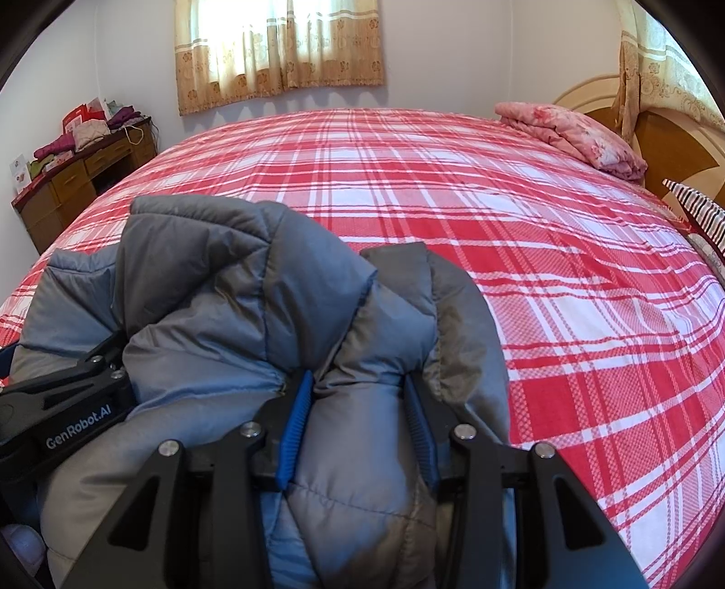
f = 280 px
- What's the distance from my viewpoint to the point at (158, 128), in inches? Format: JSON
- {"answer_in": 60.5}
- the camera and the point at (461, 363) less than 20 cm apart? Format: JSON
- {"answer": true}
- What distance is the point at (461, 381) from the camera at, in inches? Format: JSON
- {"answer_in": 4.0}
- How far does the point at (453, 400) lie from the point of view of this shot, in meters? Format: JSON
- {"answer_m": 0.098}
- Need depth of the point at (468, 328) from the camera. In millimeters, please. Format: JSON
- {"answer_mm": 116}
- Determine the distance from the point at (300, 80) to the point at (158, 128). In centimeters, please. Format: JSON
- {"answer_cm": 124.5}
